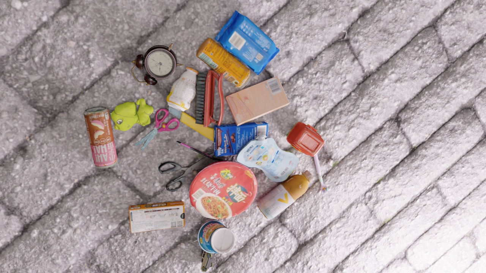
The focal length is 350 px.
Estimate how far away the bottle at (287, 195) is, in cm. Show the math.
Edge pixels: (262, 213), (311, 174)
Physical size ~ 19.0 cm
Size in pixels = sqrt((311 - 262)**2 + (213 - 174)**2) = 63 px
Depth = focal length * physical size / size in pixels = 350 * 19.0 / 63 = 105.6 cm
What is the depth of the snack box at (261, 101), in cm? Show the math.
Edge pixels: (231, 111), (284, 89)
Physical size ~ 15.6 cm
Size in pixels = sqrt((284 - 231)**2 + (111 - 89)**2) = 57 px
Depth = focal length * physical size / size in pixels = 350 * 15.6 / 57 = 95.8 cm
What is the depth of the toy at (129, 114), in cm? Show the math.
Edge pixels: (112, 119), (153, 108)
Physical size ~ 10.9 cm
Size in pixels = sqrt((153 - 112)**2 + (119 - 108)**2) = 42 px
Depth = focal length * physical size / size in pixels = 350 * 10.9 / 42 = 90.8 cm
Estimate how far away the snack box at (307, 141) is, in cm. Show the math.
Edge pixels: (291, 129), (320, 149)
Physical size ~ 10.1 cm
Size in pixels = sqrt((320 - 291)**2 + (149 - 129)**2) = 35 px
Depth = focal length * physical size / size in pixels = 350 * 10.1 / 35 = 101.0 cm
